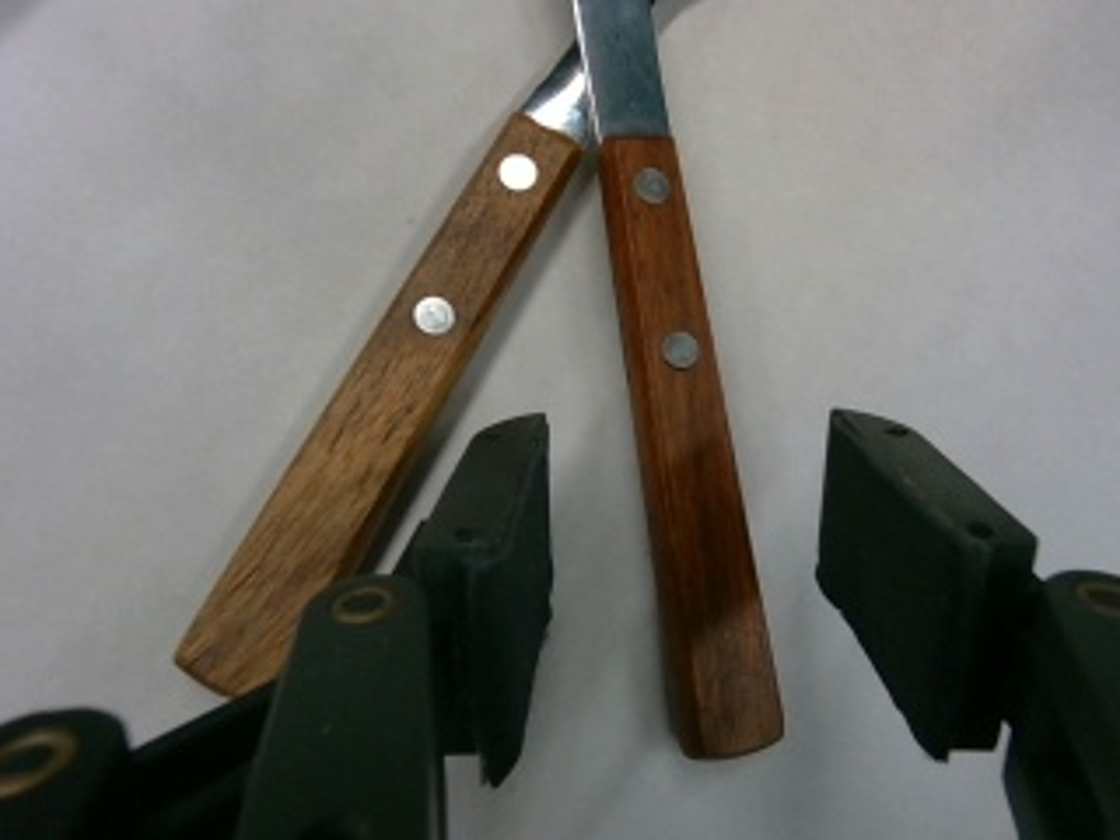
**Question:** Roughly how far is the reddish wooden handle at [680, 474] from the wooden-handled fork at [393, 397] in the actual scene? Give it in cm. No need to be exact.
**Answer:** 4cm

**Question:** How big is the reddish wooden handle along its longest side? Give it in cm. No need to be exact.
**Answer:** 10cm

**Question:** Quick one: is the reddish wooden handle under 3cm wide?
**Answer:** yes

